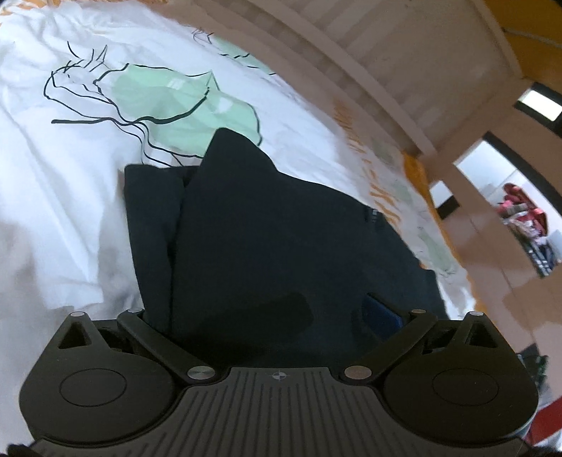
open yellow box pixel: No open yellow box in view.
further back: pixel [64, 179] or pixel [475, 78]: Pixel [475, 78].
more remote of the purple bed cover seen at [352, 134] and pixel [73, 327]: Purple bed cover not found.
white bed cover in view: Yep.
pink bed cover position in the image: Not in this picture.
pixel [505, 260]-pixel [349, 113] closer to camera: Pixel [505, 260].
